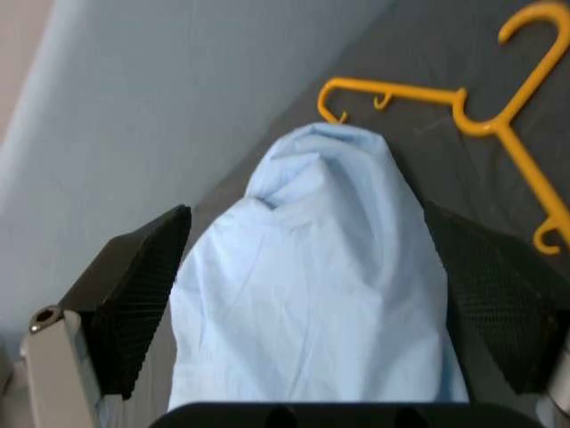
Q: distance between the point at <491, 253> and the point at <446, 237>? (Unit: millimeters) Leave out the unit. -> 22
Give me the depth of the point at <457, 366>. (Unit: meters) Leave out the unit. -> 0.226
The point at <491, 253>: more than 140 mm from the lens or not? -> no
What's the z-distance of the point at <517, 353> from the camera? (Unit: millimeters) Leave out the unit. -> 76
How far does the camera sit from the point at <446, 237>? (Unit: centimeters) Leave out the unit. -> 10.7
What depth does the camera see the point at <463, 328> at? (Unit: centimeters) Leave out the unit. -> 24.2
